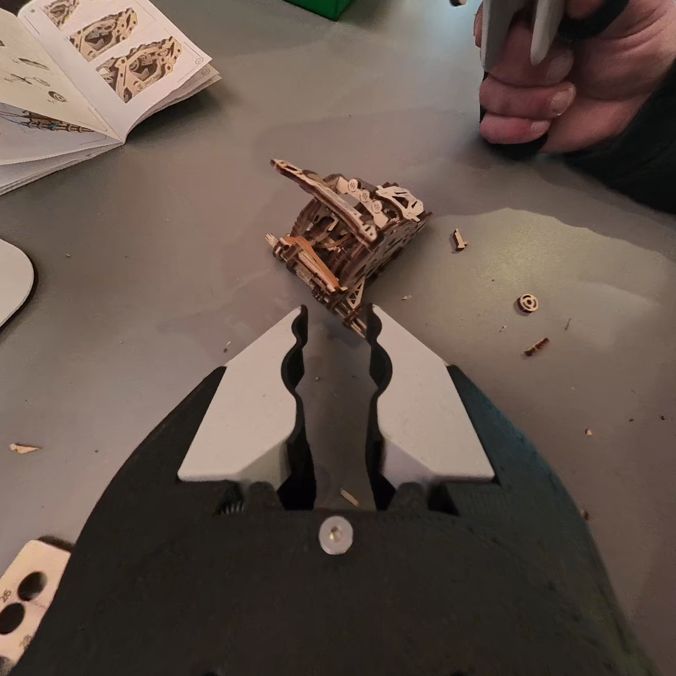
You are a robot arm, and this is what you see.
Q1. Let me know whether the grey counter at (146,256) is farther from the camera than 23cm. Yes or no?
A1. no

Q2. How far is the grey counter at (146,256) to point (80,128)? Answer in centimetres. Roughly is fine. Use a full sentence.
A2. The vector from the grey counter at (146,256) to point (80,128) has a length of 11cm.

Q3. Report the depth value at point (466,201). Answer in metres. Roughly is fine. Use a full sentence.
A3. The distance from the camera to point (466,201) is 0.22m.

